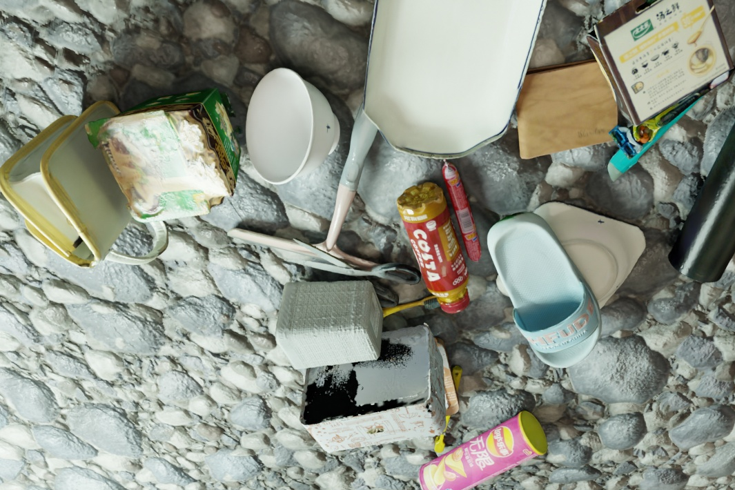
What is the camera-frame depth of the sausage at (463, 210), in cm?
77.3
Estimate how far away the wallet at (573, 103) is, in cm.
69.7
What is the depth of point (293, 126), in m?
0.641
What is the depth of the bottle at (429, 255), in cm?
78.4
